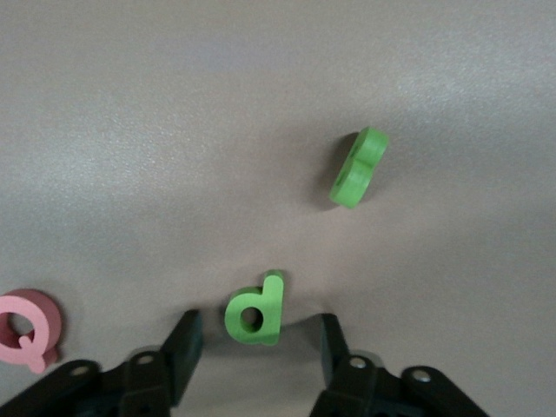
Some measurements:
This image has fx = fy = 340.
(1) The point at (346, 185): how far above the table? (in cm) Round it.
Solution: Measured up from the table, the point at (346, 185) is at 2 centimeters.
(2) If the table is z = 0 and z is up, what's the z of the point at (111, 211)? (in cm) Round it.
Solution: Relative to the table, the height of the point at (111, 211) is 0 centimeters.
